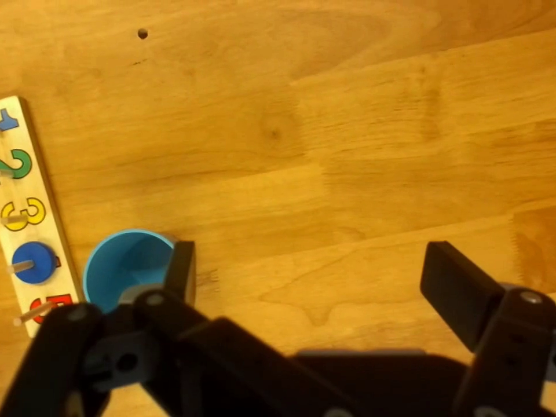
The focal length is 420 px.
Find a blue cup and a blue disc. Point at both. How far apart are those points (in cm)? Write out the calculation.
Blue cup: at (128, 261), depth ≈ 38.3 cm
Blue disc: at (35, 252), depth ≈ 38.2 cm
Offset across the image ≈ 8.3 cm
Depth offset = 38.3 - 38.2 = 0.1 cm
Straight-line distance = √(offset across the image² + depth offset²) = √(8.3² + 0.1²) = 8.3 cm
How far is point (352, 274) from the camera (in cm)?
38.4
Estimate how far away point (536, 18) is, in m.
0.366
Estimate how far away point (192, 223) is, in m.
0.391
